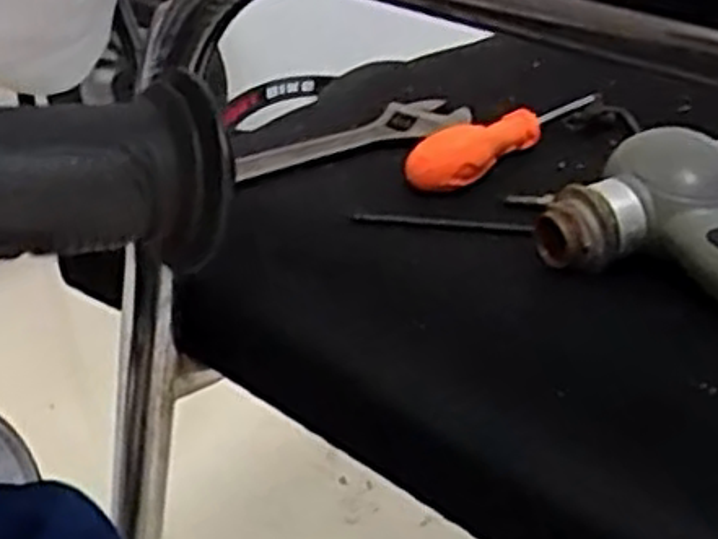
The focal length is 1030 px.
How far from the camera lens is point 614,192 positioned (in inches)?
19.47

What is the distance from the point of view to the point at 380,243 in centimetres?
46.0

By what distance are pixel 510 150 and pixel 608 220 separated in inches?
5.21

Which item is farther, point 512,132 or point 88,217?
point 512,132

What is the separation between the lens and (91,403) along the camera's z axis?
0.878 metres

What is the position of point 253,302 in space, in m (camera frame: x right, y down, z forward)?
(-0.049, 0.015, 0.475)

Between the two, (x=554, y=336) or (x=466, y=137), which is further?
(x=466, y=137)

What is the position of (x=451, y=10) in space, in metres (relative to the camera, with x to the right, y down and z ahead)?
(0.027, -0.075, 0.294)

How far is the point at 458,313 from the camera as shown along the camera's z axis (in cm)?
44.3

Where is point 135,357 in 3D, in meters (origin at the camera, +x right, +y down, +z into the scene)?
(-0.106, 0.042, 0.492)

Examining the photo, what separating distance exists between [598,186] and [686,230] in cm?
5.4

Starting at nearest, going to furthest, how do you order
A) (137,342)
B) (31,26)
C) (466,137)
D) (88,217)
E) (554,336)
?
(88,217), (31,26), (554,336), (137,342), (466,137)

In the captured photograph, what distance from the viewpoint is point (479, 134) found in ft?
1.859

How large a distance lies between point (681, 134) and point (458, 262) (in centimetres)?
13.4

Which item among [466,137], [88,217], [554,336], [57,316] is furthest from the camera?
[57,316]

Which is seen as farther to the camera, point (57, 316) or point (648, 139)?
point (57, 316)

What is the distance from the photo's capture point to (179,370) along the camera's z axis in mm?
504

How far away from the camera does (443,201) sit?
22.00 inches

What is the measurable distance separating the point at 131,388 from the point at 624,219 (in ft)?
0.822

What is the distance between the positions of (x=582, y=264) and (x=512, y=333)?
0.202 feet

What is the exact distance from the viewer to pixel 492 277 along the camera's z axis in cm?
47.2

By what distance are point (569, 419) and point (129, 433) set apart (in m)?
0.228

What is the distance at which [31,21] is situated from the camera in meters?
0.312
